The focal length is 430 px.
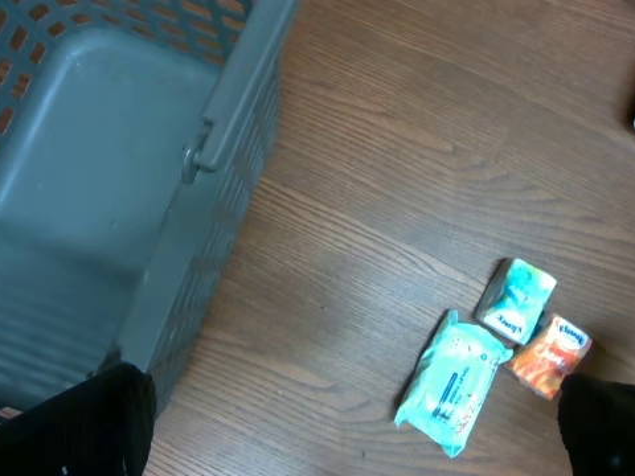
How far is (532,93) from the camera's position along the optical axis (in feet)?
1.518

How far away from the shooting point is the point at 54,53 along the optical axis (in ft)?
1.438

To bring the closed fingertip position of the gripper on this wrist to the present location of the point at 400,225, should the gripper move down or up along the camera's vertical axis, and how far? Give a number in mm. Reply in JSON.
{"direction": "up", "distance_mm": 47}

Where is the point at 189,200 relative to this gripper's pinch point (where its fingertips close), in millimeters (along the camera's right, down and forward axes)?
(-62, -50, 98)

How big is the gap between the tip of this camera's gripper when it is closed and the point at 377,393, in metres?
0.366

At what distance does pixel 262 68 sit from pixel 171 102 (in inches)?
11.36

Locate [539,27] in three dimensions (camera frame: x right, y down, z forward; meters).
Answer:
(0.255, -0.243, 0.471)

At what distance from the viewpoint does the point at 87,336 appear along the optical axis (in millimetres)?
424

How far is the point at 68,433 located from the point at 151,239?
376 millimetres

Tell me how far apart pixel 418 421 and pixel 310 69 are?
38.1cm

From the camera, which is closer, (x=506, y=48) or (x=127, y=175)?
(x=127, y=175)

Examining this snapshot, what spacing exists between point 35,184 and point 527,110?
51.5 centimetres

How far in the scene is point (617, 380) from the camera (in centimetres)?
43.1

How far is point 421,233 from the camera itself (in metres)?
0.449

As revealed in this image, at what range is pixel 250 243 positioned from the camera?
450 mm

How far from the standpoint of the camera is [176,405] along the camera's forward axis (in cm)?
43.7

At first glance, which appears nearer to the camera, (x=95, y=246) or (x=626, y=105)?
(x=95, y=246)

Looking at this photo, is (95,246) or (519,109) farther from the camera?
(519,109)

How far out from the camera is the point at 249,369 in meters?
0.439

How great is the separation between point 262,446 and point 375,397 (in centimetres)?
12.2

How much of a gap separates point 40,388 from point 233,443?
18.6 cm

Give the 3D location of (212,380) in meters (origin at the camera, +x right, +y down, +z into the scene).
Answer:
(-0.104, 0.142, 0.438)

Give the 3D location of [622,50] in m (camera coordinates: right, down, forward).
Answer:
(0.354, -0.218, 0.466)

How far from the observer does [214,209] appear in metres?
0.195

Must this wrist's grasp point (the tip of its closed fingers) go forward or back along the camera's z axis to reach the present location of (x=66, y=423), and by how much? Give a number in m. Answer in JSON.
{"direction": "back", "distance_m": 0.020}
